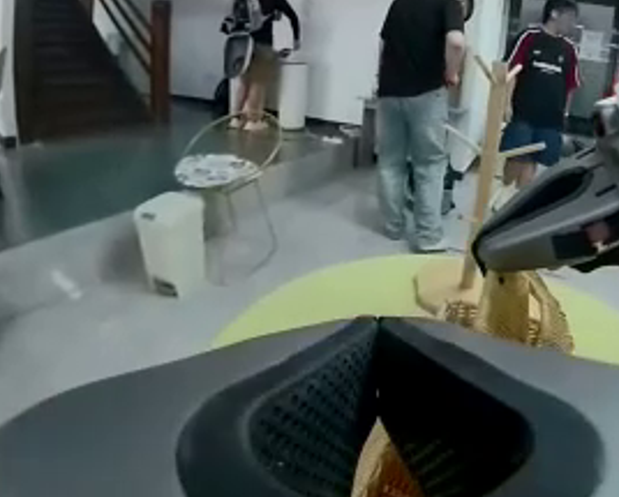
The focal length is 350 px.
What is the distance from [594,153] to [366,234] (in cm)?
207.2

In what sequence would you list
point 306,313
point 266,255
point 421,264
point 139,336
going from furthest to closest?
point 266,255 → point 139,336 → point 421,264 → point 306,313

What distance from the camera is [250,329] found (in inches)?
18.46

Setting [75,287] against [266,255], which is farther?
[266,255]

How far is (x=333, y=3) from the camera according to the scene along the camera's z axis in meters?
3.026

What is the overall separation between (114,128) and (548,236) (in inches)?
145.74

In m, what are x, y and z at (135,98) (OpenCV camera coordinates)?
(-1.933, -1.496, 3.407)

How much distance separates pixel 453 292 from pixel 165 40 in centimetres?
374.1

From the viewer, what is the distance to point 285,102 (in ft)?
11.208

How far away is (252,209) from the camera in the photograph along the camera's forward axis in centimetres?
233.7

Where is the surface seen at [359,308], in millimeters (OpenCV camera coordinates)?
(68, 86, 503)

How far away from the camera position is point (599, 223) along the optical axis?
0.161 meters

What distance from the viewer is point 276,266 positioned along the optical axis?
1.915 metres

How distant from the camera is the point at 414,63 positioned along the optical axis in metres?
1.580

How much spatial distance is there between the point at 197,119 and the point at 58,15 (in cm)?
227.0

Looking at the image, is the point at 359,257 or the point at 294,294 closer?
the point at 294,294

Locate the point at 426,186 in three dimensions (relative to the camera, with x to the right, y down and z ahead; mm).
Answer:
(676, -346, 1938)

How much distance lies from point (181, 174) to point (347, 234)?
3.576ft

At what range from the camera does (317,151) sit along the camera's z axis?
289.6 centimetres

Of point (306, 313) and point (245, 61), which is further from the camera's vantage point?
point (245, 61)

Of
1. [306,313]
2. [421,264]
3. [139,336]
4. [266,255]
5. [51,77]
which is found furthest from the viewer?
[51,77]

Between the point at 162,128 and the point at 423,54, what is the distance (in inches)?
105.10

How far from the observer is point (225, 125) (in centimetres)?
350.2
